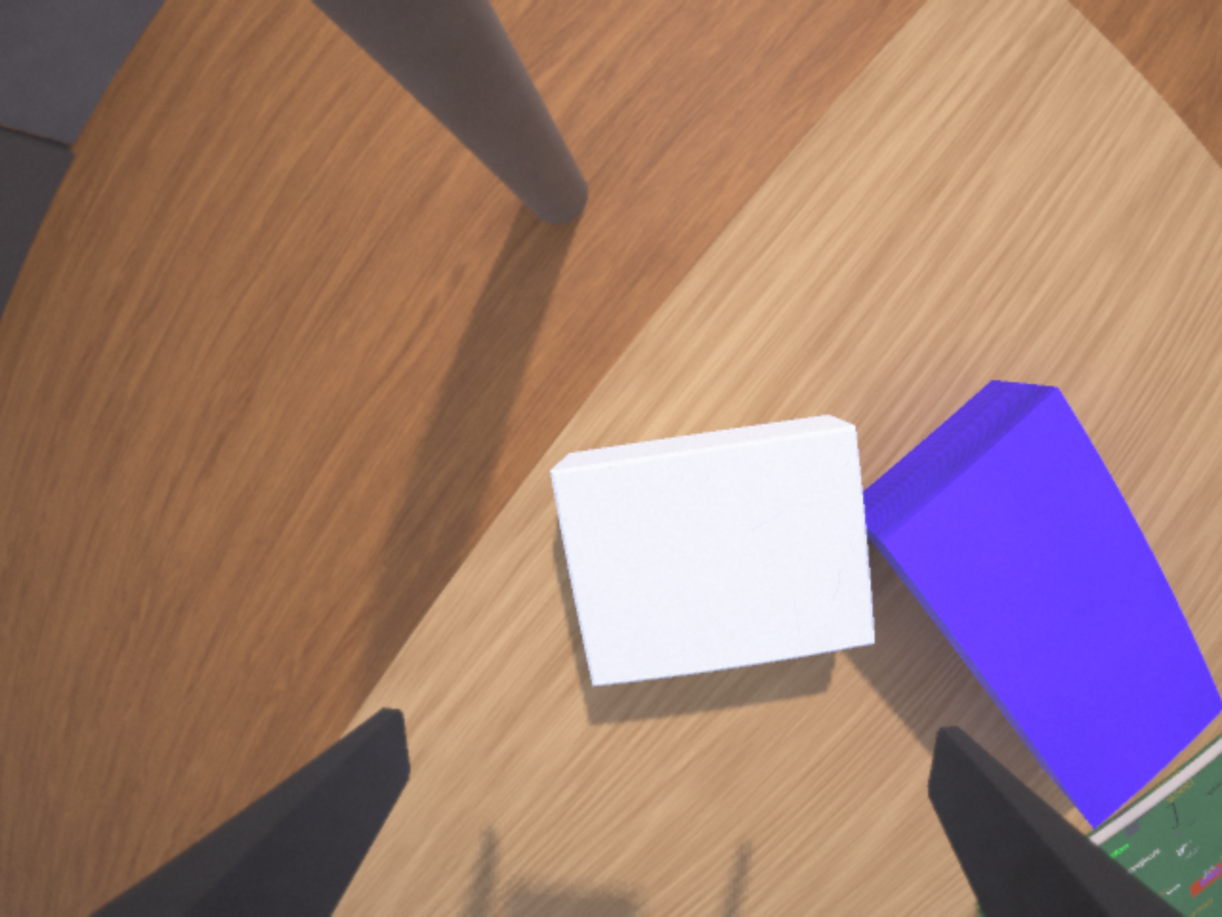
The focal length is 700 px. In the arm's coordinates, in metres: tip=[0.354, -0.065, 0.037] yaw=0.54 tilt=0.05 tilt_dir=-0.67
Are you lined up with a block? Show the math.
Block: pixel (716, 549)
Spot straight below the gripper: (671, 593)
Error right in the picture ≈ 0.011 m
Error up in the picture ≈ 0.012 m
Picture right, in the arm's axes = (cos(yaw), sin(yaw)) = (cos(0.54), sin(0.54)) = (0.858, 0.514)
Picture up, in the arm's axes = (-sin(yaw), cos(yaw)) = (-0.514, 0.858)
Move = error right · picture right + error up · picture up = 0.011 · (0.858, 0.514) + 0.012 · (-0.514, 0.858) = (0.003, 0.016) m
Goal = tip + move = (0.354, -0.065) + (0.003, 0.016) = (0.357, -0.049) m
Length of the move = √(0.003² + 0.016²) = 0.016 m
Lined up (within 0.02 m)? 0.016 < 0.02, so yes
